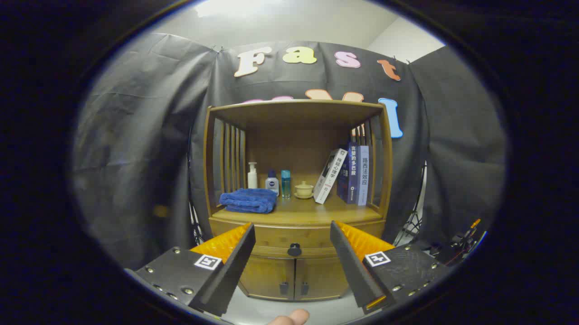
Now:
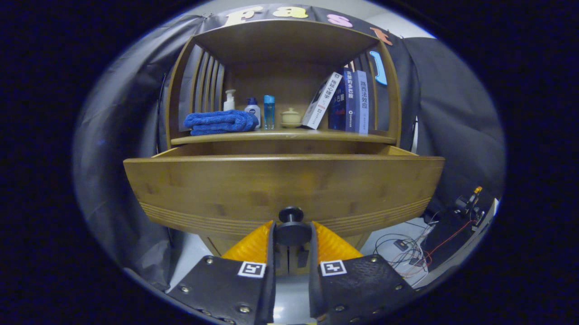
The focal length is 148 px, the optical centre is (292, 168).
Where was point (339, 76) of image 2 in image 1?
[344, 153]
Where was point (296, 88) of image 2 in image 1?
[310, 157]
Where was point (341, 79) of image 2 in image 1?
[346, 156]
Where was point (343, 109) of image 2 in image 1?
[347, 184]
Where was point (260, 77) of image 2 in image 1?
[277, 146]
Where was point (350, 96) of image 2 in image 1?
[352, 173]
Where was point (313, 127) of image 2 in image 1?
[320, 202]
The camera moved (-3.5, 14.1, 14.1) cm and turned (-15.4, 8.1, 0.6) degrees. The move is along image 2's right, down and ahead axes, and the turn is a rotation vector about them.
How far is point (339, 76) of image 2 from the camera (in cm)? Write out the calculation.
Match in image 1: (344, 153)
Lens distortion: too large to triangulate
Depth ~ 38.7 cm
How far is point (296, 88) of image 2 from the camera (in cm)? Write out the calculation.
Match in image 1: (310, 157)
Lens distortion: too large to triangulate
Depth ~ 55.0 cm
